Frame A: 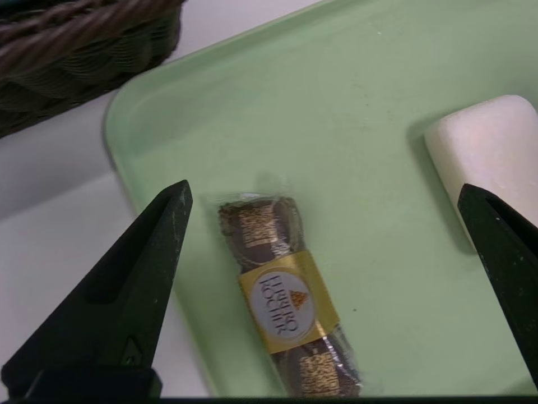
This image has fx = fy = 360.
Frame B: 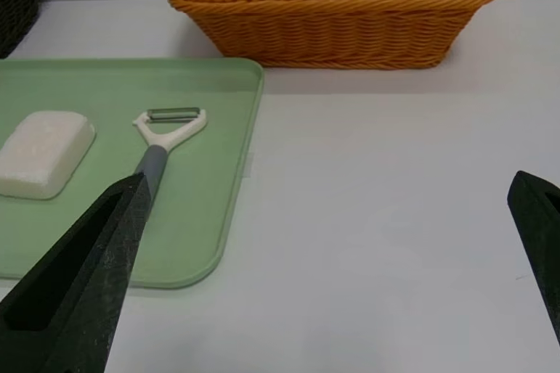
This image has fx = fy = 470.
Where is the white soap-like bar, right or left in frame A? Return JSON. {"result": "right"}
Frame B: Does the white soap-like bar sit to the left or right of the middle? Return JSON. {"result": "left"}
